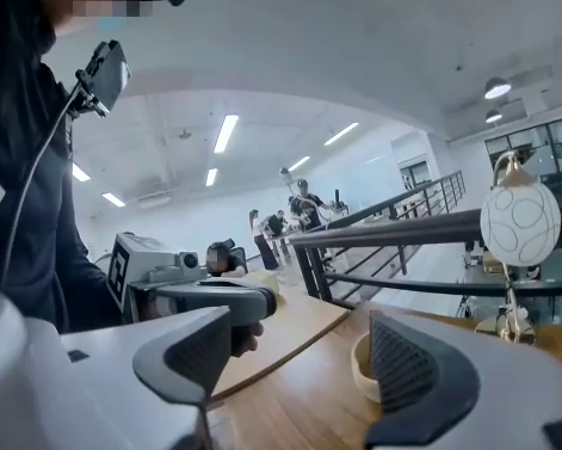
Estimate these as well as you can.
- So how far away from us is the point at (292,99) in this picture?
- 338.9 cm
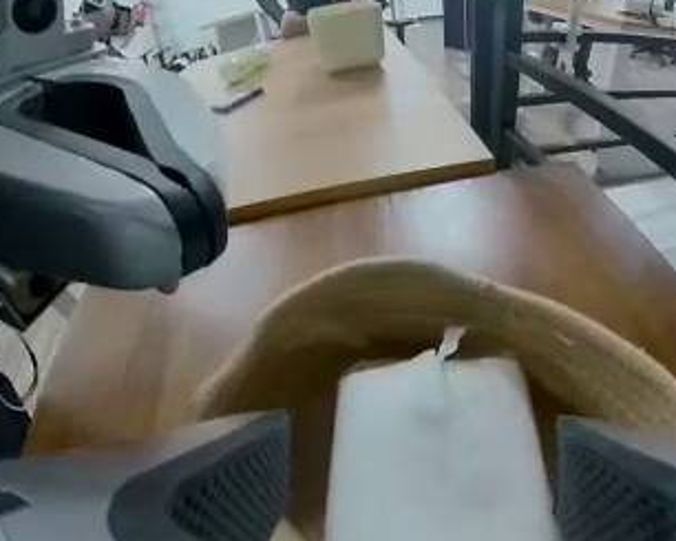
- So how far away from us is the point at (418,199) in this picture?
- 35.5 cm
